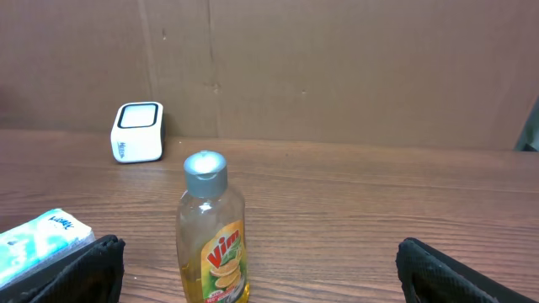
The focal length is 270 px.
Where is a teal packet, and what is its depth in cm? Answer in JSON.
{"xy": [49, 236], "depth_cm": 19.9}
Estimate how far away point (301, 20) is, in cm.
52.3
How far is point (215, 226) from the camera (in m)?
0.205
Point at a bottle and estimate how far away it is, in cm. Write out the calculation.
Location: (210, 231)
Edges: (176, 229), (243, 225)
Size in the image = √((243 - 176)² + (229 - 225)²) = 67 px
Actual size ≈ 5.2 cm
Distance from the camera = focal length · actual size / size in the image = 270 · 5.2 / 67 = 21.0 cm
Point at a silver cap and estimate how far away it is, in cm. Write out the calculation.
Location: (205, 165)
Edges: (205, 151), (205, 197)
Size in the image = 197 - 151 = 46 px
Actual size ≈ 3.4 cm
Distance from the camera = focal length · actual size / size in the image = 270 · 3.4 / 46 = 20.0 cm
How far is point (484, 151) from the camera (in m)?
0.593
